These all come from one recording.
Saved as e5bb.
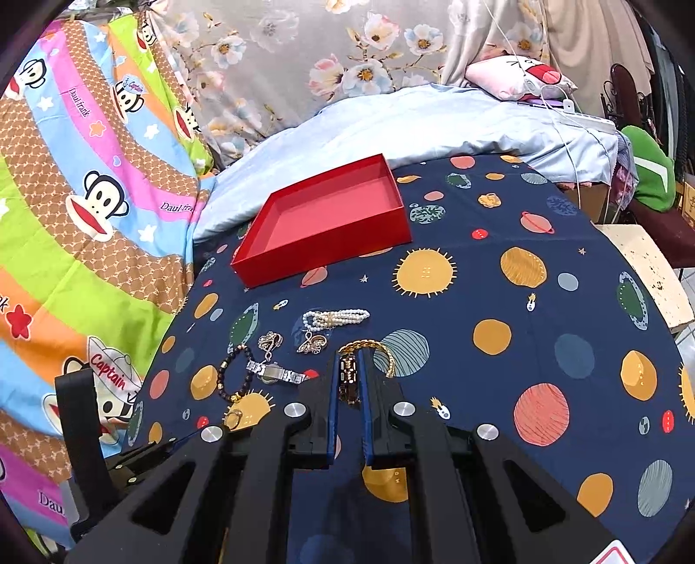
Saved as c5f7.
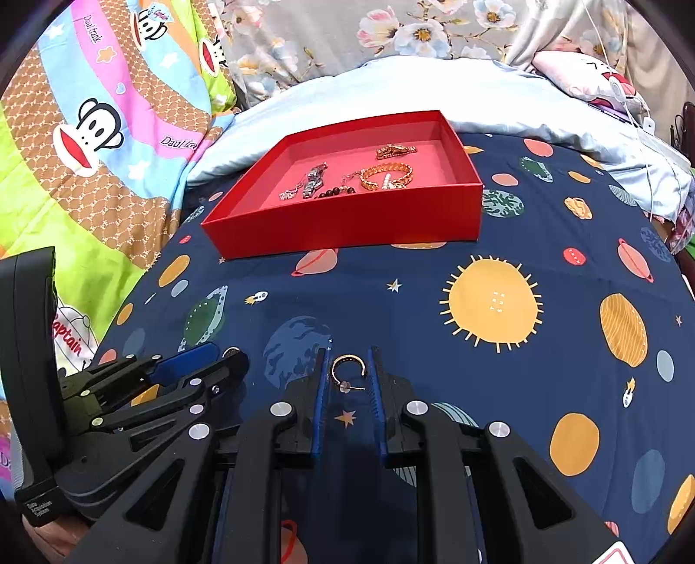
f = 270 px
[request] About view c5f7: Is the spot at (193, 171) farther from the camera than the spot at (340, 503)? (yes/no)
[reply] Yes.
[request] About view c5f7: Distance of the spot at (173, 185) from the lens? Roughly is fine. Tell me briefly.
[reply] 42 centimetres from the camera.
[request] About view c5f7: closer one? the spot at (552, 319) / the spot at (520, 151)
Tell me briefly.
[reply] Closer: the spot at (552, 319)
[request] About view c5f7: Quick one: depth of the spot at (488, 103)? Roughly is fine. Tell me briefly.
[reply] About 36 centimetres.
